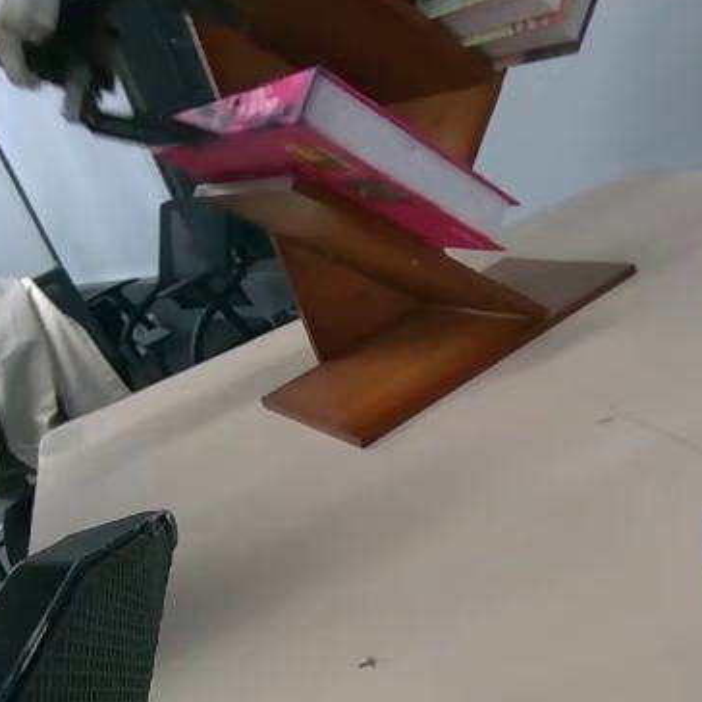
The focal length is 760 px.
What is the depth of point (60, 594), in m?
0.070
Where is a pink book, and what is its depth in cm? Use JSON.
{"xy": [307, 126], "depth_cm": 39.1}
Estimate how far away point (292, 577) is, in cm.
41.5
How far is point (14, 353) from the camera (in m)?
1.517
